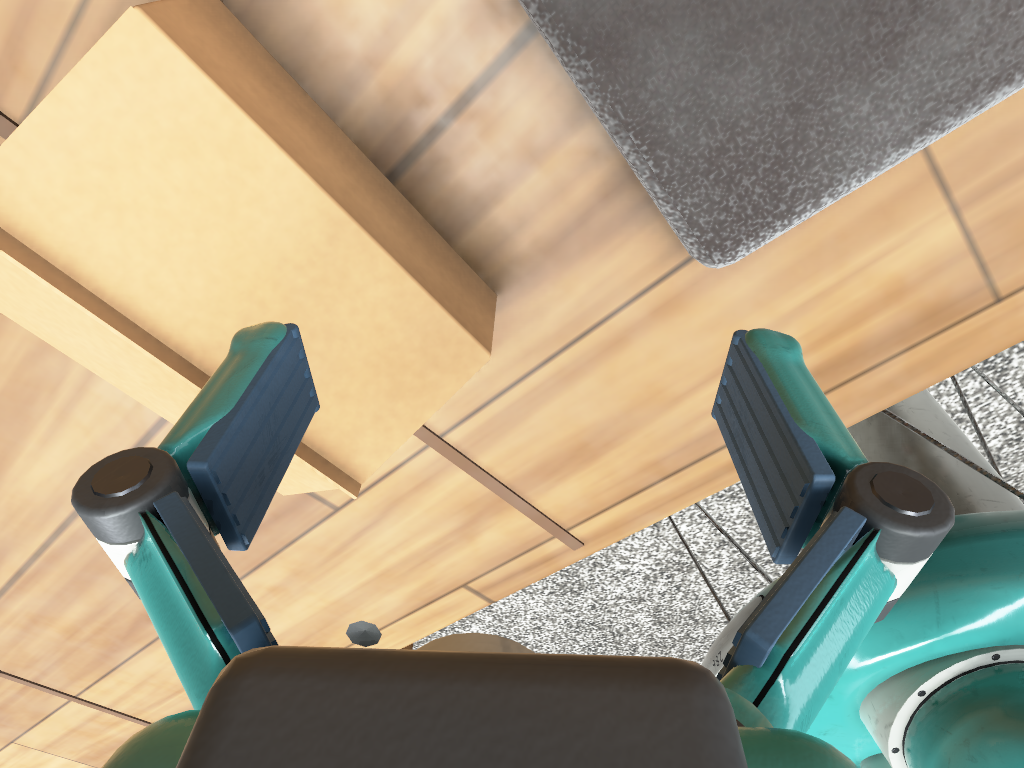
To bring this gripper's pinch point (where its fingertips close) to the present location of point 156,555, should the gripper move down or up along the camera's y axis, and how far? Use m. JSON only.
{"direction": "down", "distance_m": 0.029}

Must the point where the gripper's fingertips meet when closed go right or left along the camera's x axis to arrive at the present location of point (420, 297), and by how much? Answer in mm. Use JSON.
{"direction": "left", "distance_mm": 40}

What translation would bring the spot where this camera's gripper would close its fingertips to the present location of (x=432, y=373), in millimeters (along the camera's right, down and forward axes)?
(-37, -1, 127)

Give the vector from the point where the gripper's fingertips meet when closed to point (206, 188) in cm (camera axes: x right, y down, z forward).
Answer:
(-11.2, -6.7, 7.5)

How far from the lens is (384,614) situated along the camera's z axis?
0.52m

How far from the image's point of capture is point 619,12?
0.21 m

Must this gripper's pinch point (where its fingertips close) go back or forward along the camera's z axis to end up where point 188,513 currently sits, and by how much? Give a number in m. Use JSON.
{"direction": "back", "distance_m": 0.049}

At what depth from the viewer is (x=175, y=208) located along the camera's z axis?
0.21 meters

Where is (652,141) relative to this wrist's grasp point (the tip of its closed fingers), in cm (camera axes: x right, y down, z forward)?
(5.6, -9.4, 9.7)

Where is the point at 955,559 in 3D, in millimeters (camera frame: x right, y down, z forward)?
(330, 131, 432)

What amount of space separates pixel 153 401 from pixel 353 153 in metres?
0.15

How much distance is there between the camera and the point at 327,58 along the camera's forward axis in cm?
24.5

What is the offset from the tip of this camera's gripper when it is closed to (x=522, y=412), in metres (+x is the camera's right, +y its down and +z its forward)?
(0.006, 0.022, 0.228)

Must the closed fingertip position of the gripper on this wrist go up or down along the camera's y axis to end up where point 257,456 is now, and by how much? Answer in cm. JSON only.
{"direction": "down", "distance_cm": 1.8}

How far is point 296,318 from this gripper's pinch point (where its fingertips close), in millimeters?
136

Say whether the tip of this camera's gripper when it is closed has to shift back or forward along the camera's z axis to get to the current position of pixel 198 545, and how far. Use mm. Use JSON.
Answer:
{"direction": "back", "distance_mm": 53}

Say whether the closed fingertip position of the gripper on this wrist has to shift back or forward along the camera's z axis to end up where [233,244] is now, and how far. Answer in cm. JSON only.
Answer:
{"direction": "forward", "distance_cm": 8.4}

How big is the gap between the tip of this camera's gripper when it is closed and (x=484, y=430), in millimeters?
242

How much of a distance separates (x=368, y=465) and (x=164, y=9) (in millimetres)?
189

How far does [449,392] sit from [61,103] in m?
0.17
